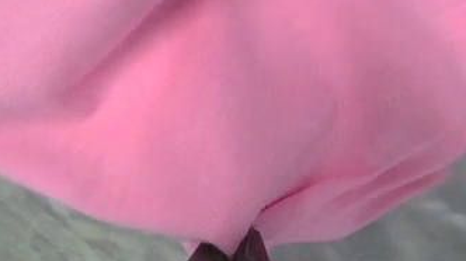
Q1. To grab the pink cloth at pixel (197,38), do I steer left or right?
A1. left

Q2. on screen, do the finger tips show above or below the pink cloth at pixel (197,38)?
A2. below

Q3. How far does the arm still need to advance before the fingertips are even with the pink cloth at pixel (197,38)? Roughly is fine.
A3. ~4 centimetres

